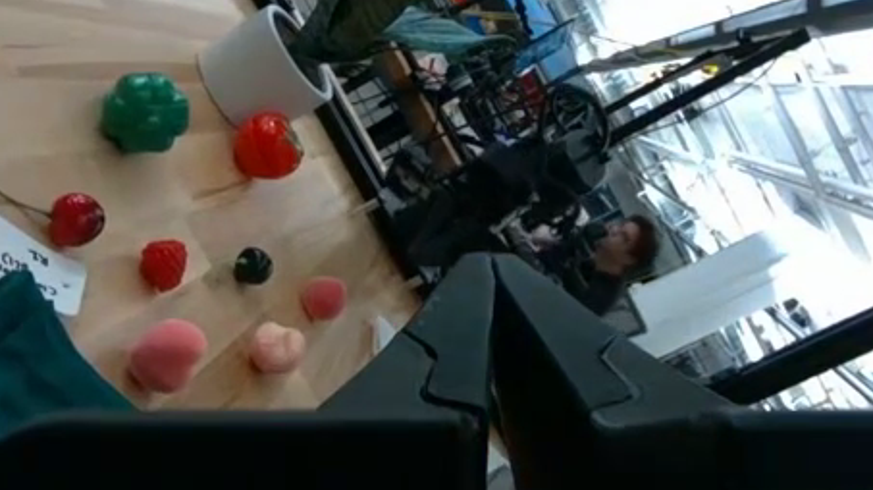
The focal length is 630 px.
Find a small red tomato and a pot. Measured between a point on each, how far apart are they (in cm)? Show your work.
Small red tomato: at (266, 139), depth ≈ 49.2 cm
Pot: at (257, 83), depth ≈ 51.6 cm
Gap across the image ≈ 5.0 cm
Depth gap = 51.6 - 49.2 = 2.4 cm
Distance = √(gap across the image² + depth gap²) = √(5.0² + 2.4²) = 5.5 cm
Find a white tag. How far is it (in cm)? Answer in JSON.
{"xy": [0, 249], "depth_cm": 25.7}
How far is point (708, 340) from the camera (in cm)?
410.1
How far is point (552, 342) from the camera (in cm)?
7.2
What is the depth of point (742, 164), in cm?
442.2
